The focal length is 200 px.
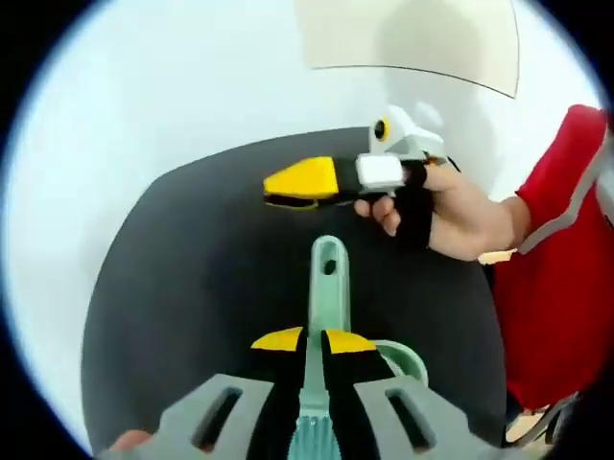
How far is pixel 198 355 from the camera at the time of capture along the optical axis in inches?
6.36

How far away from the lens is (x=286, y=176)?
0.137m

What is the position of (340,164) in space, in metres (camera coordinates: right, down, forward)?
(0.019, -0.051, 0.138)

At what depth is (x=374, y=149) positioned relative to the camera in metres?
0.201

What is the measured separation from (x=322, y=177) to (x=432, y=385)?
196 millimetres

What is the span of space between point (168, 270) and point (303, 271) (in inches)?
8.05

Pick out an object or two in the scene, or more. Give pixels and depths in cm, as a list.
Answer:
- mint-green broom (326, 287): 15.0 cm
- dustpan (404, 359): 11.6 cm
- dark tabletop (193, 287): 21.5 cm

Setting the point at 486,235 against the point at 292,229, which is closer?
the point at 486,235

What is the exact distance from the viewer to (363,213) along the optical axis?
188mm

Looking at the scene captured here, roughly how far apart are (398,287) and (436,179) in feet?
0.350

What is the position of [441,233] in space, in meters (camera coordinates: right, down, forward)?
(0.128, -0.002, 0.174)

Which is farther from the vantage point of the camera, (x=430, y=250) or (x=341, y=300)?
(x=430, y=250)

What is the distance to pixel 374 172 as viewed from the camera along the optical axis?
136mm

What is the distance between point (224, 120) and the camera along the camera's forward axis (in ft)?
1.315

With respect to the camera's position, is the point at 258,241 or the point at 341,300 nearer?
the point at 341,300

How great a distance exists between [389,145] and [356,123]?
299mm

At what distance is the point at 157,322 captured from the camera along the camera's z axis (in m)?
0.188

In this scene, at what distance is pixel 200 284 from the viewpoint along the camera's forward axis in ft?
0.713
